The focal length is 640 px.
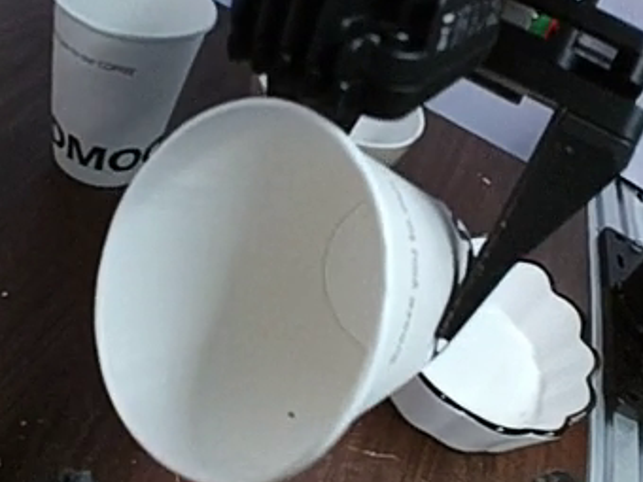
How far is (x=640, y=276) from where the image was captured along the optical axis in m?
0.43

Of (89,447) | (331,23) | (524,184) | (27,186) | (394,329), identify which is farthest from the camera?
(27,186)

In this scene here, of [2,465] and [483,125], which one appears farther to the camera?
[483,125]

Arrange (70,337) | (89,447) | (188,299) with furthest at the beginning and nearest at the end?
(70,337) > (89,447) > (188,299)

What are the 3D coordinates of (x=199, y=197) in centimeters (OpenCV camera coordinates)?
(-3.3, -1.2, 17.0)

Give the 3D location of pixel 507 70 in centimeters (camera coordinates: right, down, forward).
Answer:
(4.7, -4.2, 15.0)

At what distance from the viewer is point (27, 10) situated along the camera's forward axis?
1.473 feet

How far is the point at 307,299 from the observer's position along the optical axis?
191 mm

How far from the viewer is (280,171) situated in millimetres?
164

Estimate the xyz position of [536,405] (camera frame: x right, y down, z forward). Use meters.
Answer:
(0.124, 0.097, 0.348)

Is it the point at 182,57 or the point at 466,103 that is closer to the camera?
the point at 182,57

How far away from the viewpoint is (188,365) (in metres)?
0.18

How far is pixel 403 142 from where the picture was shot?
396mm

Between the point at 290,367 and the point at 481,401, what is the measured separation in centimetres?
18.6

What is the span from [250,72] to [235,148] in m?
0.36

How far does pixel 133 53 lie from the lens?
0.28 metres

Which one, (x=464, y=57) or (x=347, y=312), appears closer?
(x=464, y=57)

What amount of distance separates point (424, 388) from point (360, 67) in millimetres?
224

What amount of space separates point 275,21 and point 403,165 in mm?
401

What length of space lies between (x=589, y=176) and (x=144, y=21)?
0.855 ft

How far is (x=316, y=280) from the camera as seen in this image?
18.9cm

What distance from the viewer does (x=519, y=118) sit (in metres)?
0.61

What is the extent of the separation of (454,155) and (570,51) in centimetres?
38.7
